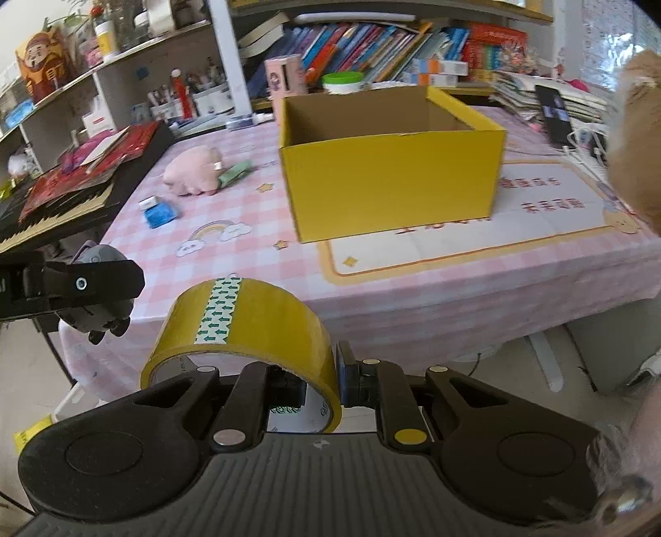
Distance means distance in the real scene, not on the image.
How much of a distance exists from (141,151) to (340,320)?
60.2 centimetres

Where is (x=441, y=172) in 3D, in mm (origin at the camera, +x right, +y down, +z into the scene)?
(130, -108, 297)

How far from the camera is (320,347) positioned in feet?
0.384

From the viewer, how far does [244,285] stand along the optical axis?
12.1 cm

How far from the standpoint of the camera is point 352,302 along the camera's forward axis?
299 millimetres

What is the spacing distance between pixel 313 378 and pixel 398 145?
24.6cm

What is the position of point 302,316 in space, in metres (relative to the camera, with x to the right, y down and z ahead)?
(-0.006, 0.016, 0.121)

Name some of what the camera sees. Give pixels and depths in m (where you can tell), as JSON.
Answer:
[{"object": "yellow tape roll", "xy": [244, 330], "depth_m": 0.102}, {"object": "keyboard", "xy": [54, 206]}]

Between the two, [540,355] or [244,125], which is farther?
[540,355]

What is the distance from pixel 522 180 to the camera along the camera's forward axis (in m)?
0.405

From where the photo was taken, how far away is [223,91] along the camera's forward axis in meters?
0.789

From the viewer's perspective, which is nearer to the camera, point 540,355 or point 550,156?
point 550,156

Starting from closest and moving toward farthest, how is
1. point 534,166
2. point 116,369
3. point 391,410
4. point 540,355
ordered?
1. point 391,410
2. point 116,369
3. point 534,166
4. point 540,355

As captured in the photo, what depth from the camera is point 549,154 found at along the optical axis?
470 millimetres

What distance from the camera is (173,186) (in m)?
0.450

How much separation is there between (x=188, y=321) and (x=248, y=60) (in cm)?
81.4

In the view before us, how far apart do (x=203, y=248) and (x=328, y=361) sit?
1.008 ft

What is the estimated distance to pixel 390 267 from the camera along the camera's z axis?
12.31 inches
